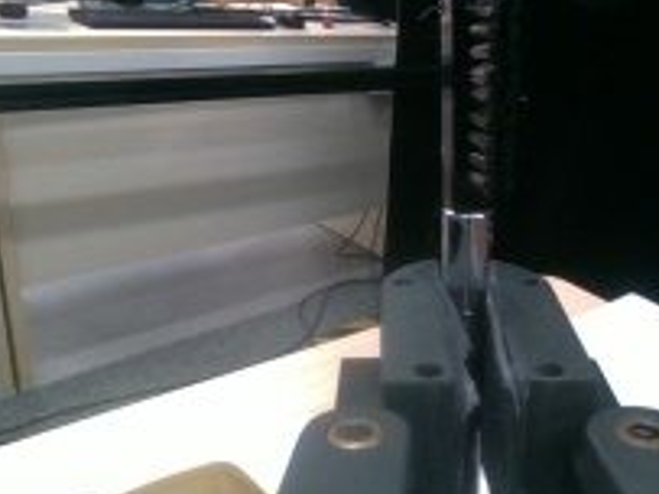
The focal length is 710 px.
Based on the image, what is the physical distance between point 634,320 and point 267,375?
1.103 ft

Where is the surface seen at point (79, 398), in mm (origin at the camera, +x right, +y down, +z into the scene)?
(-541, 331, 1577)

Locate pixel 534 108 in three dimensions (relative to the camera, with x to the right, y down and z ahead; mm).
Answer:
(446, -300, 1511)

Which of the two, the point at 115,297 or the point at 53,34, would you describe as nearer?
the point at 53,34

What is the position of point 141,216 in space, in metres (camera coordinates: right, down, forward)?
(-0.406, -0.066, 1.584)

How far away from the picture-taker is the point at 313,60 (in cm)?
166.0

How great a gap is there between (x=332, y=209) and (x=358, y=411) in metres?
1.888

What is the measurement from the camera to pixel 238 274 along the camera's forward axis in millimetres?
2042

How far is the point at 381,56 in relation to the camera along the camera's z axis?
174.0 centimetres

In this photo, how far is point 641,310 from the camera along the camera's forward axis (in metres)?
0.637

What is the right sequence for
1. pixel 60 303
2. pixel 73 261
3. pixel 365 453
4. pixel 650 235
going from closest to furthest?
pixel 365 453 → pixel 650 235 → pixel 73 261 → pixel 60 303

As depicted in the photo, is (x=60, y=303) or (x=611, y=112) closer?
(x=611, y=112)

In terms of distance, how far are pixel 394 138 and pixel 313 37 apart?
366 millimetres

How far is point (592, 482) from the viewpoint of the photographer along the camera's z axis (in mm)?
66

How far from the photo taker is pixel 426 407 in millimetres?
77

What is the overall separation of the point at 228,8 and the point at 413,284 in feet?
6.093

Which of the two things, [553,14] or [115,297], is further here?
[115,297]

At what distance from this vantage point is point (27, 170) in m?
1.394

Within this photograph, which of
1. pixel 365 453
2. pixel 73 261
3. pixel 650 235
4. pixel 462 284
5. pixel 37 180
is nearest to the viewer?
pixel 365 453

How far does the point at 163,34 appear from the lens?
146.3 cm

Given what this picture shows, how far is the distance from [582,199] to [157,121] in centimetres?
90.6

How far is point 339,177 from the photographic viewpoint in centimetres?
192.0

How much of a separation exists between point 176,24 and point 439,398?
5.261 ft
